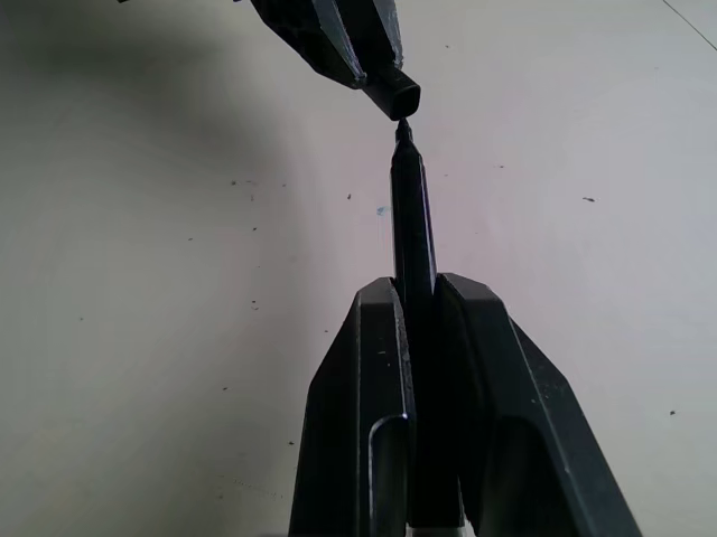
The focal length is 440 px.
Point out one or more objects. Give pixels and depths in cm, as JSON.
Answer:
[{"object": "marker", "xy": [411, 218], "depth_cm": 9.6}]

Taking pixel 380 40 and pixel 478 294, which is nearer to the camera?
pixel 478 294

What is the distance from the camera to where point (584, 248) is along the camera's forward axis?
0.153 m

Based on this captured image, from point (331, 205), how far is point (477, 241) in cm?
5.2

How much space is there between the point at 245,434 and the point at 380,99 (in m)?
0.097

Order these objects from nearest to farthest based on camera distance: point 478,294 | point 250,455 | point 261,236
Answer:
point 478,294, point 250,455, point 261,236

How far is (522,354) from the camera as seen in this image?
6.6cm

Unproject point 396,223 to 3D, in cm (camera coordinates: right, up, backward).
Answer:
(1.0, 1.0, -9.9)

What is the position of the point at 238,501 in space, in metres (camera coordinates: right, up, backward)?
(-0.027, -0.054, -0.101)

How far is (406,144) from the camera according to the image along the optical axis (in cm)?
11.1

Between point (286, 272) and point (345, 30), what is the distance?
0.072 meters

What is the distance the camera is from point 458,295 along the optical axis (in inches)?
3.02

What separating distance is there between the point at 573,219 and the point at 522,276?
3.5cm

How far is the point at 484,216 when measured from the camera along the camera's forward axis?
158 mm

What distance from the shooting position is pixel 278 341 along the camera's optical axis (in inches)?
4.95

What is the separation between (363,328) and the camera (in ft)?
0.238

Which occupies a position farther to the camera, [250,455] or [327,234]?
[327,234]

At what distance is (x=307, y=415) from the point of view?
0.063 meters
